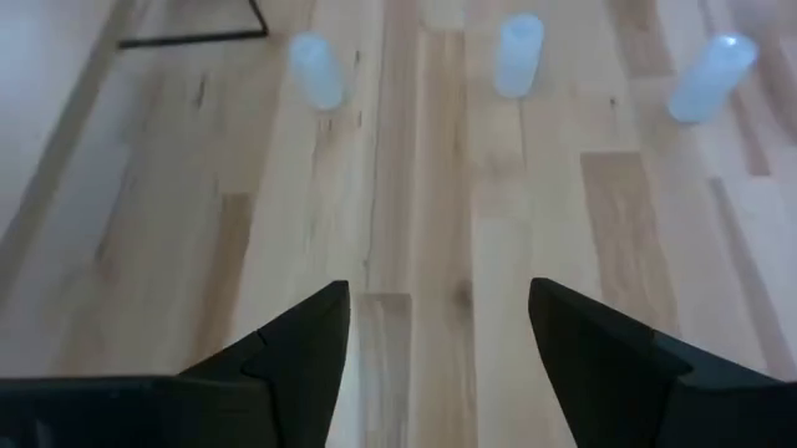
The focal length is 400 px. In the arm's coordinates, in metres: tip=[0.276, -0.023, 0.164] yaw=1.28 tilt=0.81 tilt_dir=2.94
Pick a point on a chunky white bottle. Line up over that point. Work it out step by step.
Chunky white bottle: pixel (710, 81)
Where the gripper would land: (442, 373)
Error right in the picture ≈ 0.200 m
Error up in the picture ≈ 0.189 m
Picture right, in the arm's axes = (cos(yaw), sin(yaw)) = (cos(1.28), sin(1.28)) = (0.287, 0.958)
Picture up, in the arm's axes = (-sin(yaw), cos(yaw)) = (-0.958, 0.287)
Move = error right · picture right + error up · picture up = 0.200 · (0.287, 0.958) + 0.189 · (-0.958, 0.287) = (-0.124, 0.246) m
New position = tip + move = (0.276, -0.023) + (-0.124, 0.246) = (0.152, 0.223) m
Distance to move = √((-0.124)² + 0.246²) = 0.275 m
Already lined up (within 0.02 m)? 0.275 ≥ 0.02, so no
